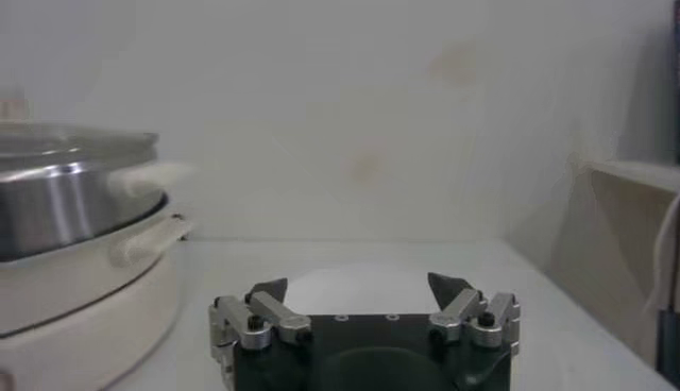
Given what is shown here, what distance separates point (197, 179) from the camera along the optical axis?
0.65 m

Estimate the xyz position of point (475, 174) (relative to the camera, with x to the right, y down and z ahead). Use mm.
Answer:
(253, -52, 667)

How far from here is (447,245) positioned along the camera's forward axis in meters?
0.67

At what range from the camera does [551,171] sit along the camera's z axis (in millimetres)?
674

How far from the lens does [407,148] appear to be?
64.9cm

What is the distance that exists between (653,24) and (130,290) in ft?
2.97

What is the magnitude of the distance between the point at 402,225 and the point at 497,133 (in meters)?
0.25

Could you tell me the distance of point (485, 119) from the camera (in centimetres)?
64.3

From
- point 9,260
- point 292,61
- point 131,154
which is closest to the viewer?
point 9,260

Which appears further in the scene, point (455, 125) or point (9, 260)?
point (455, 125)

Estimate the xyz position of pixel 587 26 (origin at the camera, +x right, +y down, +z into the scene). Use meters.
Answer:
(0.434, -0.312, 0.614)

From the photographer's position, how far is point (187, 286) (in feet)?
1.68

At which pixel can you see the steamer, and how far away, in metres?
(63,214), 0.272 metres

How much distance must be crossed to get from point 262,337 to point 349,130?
0.53m

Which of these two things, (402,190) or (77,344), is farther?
(402,190)

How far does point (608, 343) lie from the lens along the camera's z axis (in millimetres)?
391

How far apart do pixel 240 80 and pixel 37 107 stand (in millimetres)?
374

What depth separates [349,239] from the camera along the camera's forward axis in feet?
2.23
